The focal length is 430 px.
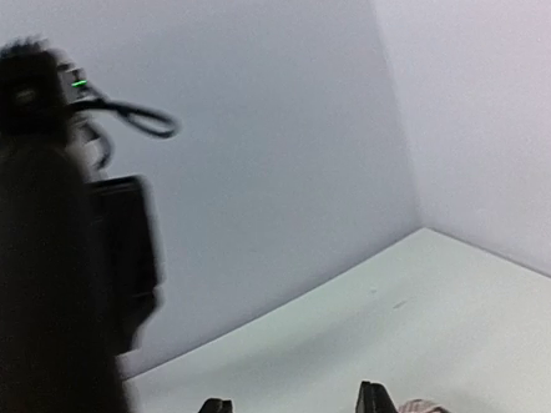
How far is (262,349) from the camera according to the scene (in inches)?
25.06

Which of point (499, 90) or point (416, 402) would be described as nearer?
point (416, 402)

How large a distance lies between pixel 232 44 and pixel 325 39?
0.168m

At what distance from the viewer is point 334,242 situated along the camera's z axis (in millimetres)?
776

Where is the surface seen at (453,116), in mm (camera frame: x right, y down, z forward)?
(292, -147, 653)

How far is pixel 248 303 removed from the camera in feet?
2.387

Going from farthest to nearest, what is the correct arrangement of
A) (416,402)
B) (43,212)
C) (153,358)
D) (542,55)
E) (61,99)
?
(153,358), (542,55), (416,402), (61,99), (43,212)

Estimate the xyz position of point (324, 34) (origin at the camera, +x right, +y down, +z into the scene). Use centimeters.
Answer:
(8.3, -29.0, 68.0)

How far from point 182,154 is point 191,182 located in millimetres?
46

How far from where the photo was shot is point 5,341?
4.69 inches

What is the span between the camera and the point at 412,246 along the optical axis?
775mm

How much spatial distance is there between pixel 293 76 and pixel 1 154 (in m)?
0.590

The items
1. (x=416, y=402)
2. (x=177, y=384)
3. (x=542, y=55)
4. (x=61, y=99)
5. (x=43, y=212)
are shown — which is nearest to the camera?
(x=43, y=212)

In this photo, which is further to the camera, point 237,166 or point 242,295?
point 242,295

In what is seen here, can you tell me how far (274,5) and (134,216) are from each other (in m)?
0.538

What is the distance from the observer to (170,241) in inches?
25.47

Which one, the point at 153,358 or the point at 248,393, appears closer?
the point at 248,393

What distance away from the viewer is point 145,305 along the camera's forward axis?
0.214 m

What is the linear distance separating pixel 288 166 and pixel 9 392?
611 millimetres

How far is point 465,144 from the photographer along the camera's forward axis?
0.650 meters

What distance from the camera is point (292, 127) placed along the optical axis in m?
0.692

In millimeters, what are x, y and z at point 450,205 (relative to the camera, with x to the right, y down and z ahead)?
(323, -1, 748)

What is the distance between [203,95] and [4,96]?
476 mm
